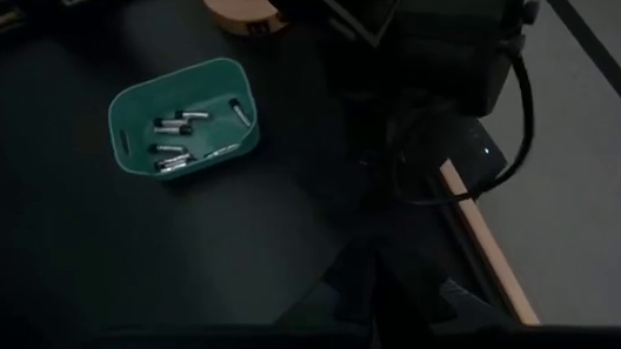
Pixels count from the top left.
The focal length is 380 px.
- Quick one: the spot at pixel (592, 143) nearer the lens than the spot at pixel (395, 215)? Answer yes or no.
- no
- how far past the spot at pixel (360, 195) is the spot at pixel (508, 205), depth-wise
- 31.1 inches
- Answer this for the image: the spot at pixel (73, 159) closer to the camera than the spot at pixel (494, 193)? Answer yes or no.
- yes
